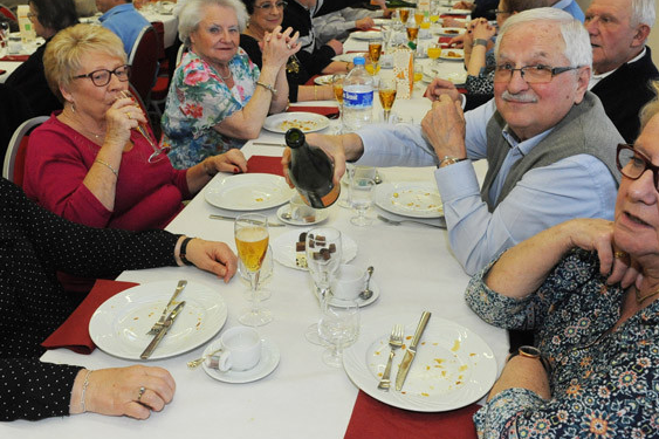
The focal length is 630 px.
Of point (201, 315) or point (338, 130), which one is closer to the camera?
point (201, 315)

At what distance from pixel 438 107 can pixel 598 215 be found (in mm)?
540

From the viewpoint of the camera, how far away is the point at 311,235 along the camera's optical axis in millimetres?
1403

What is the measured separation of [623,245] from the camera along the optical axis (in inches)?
45.0

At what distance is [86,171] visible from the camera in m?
2.08

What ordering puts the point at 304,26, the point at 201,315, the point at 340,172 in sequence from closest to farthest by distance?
the point at 201,315, the point at 340,172, the point at 304,26

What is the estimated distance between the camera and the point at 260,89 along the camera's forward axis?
8.96ft

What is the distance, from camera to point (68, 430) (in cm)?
113

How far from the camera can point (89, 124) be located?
85.9 inches

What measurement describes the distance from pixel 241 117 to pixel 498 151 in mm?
1127

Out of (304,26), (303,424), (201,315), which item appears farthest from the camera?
(304,26)

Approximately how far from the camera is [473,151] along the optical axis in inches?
94.6

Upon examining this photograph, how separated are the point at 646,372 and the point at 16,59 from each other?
15.4ft

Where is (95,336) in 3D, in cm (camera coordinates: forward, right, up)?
(133, -50, -25)

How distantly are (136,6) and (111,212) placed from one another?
238 inches

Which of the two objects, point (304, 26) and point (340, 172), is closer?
point (340, 172)

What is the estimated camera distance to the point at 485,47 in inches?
147

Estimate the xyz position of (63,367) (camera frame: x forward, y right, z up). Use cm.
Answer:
(120, -51, -29)

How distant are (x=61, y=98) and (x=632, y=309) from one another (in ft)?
6.25

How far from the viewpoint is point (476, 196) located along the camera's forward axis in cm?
170

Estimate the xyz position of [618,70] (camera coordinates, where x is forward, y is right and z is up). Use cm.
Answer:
(281, 125, 65)

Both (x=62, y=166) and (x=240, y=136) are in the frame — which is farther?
(x=240, y=136)

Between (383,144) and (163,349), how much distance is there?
3.90ft
